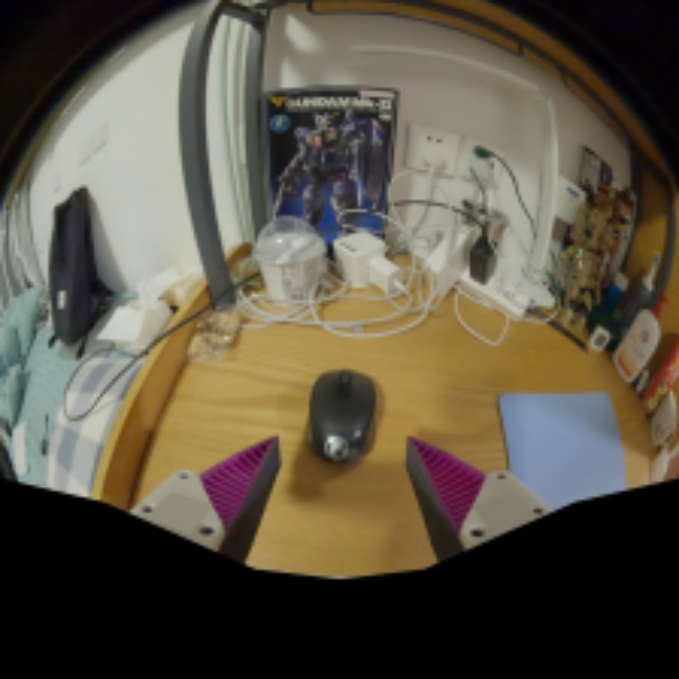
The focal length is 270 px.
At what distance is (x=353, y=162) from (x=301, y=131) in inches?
3.55

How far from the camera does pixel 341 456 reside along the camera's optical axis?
0.201m

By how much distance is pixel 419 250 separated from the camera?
437 mm

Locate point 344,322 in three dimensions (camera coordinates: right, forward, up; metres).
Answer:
(0.005, 0.346, 0.021)

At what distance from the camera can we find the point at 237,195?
16.40 inches

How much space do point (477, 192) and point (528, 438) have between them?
41.1cm

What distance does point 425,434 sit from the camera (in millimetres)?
238

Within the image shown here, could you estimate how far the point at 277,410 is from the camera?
0.256 metres

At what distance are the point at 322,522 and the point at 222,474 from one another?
0.124 m

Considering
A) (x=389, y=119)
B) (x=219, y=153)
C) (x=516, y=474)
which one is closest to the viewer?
(x=516, y=474)

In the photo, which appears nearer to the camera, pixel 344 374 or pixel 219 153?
pixel 344 374

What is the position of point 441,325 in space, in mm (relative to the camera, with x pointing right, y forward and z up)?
(137, 344, 17)

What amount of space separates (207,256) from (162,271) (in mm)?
457

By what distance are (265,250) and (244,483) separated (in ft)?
0.916

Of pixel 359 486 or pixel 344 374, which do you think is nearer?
pixel 359 486

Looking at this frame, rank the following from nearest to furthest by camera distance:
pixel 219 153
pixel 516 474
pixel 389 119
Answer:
pixel 516 474 → pixel 389 119 → pixel 219 153

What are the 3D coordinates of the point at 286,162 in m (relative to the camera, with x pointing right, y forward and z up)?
(-0.080, 0.326, 0.263)

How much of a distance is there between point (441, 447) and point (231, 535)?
21.3 cm

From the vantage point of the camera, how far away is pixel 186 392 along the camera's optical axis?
0.265 metres

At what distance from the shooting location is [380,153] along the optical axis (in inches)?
12.11

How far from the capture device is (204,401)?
25.9 cm

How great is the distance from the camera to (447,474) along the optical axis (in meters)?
0.106

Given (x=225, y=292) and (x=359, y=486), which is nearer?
(x=359, y=486)
